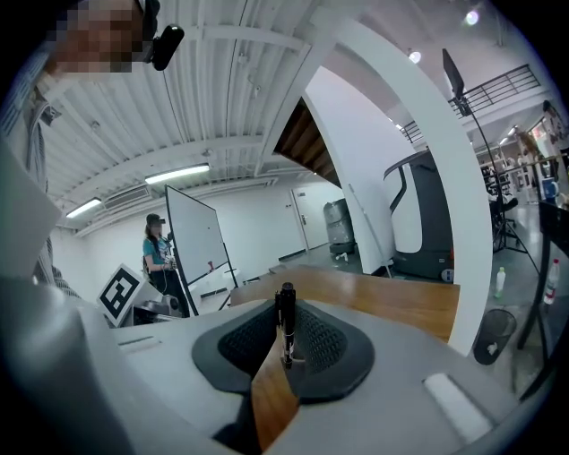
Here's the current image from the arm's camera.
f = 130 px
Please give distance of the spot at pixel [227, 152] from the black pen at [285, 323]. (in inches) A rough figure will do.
The distance is about 115in.
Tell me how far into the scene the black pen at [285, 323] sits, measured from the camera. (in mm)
Depth: 95mm.
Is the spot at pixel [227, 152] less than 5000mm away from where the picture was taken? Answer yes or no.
yes
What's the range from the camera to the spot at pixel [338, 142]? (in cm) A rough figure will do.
It's 122cm away.
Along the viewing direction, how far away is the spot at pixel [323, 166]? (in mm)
Looks like 2731mm.
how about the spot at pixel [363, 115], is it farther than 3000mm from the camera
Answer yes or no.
no
